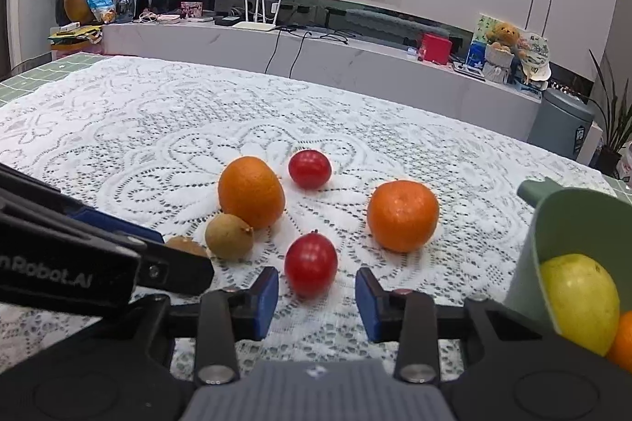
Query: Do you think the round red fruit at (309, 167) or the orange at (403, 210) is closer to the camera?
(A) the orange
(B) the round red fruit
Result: A
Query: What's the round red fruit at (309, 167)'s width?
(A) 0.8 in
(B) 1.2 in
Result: B
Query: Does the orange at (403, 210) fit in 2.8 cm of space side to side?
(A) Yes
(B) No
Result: B
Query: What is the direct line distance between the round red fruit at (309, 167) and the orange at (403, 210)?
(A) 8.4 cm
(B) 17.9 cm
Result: A
